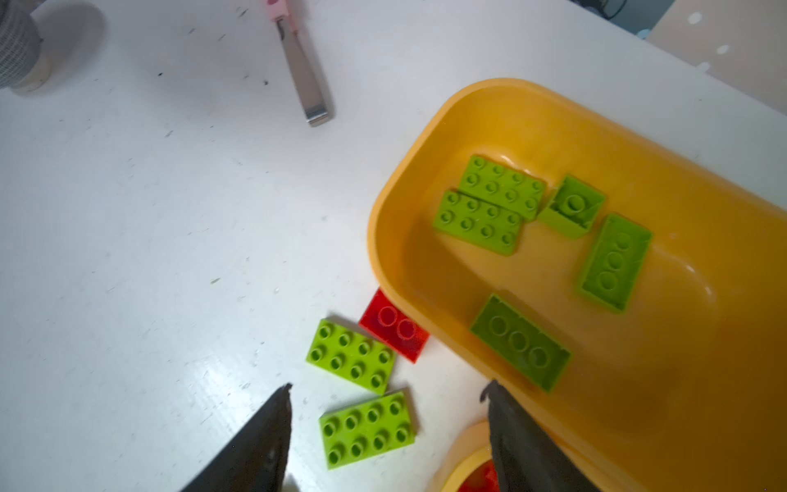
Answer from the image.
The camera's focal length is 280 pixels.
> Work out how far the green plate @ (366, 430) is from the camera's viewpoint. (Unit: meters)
0.195
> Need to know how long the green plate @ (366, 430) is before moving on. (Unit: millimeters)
64
